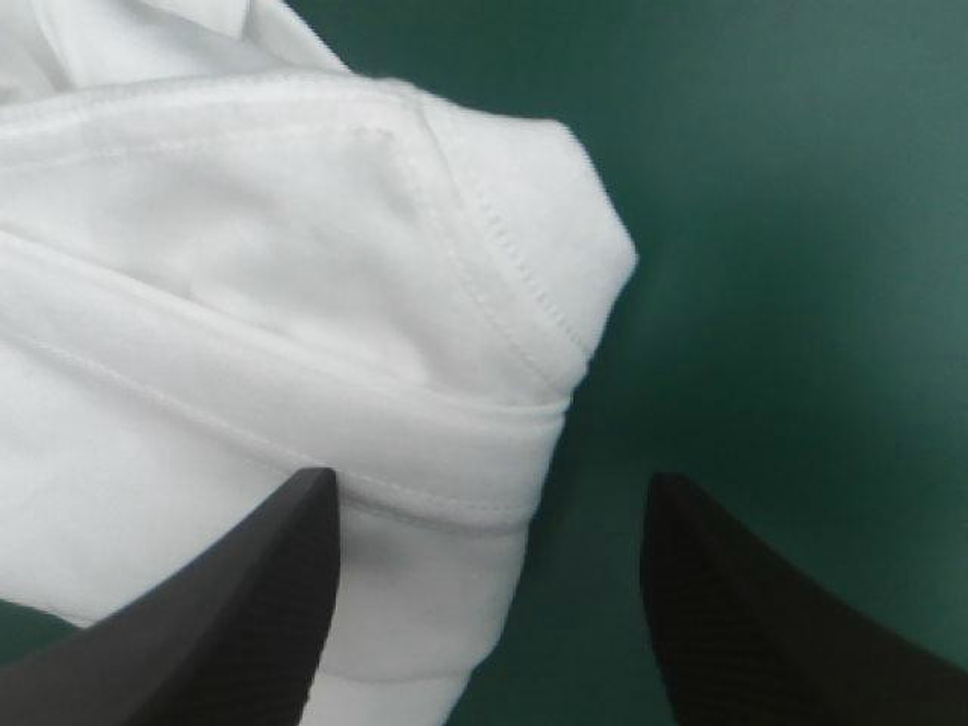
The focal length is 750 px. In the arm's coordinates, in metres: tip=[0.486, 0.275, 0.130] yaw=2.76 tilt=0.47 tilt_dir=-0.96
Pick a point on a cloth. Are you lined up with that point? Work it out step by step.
Cloth: pixel (280, 260)
Going straight down, the gripper lands at: (509, 507)
Gap right in the picture ≈ -0.036 m
Gap up in the picture ≈ 0.042 m
Picture right, in the arm's axes = (cos(yaw), sin(yaw)) = (cos(2.76), sin(2.76)) = (-0.928, 0.372)
Picture up, in the arm's axes = (-sin(yaw), cos(yaw)) = (-0.372, -0.928)
Move = gap right × picture right + gap up × picture up = -0.036 × (-0.928, 0.372) + 0.042 × (-0.372, -0.928) = (0.018, -0.052) m
Goal = tip + move = (0.486, 0.275) + (0.018, -0.052) = (0.504, 0.223) m
Length of the move = √(0.018² + (-0.052)²) = 0.055 m
Lined up (within 0.02 m)? 0.055 ≥ 0.02, so no
